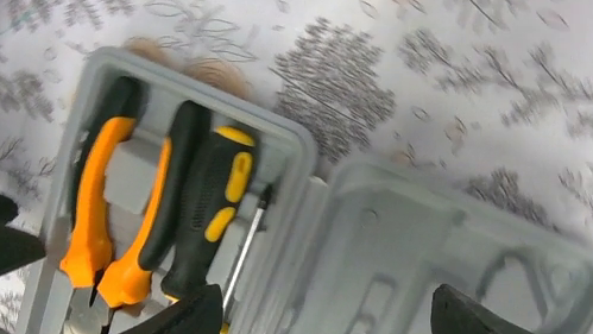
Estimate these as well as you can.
How far ahead of the fingertips is the screwdriver @ [221, 168], measured along the gripper's pointing direction, in millimetres?
Approx. 70 mm

Figure out whether the screwdriver @ [221, 168] lies left or right of the hand.
Left

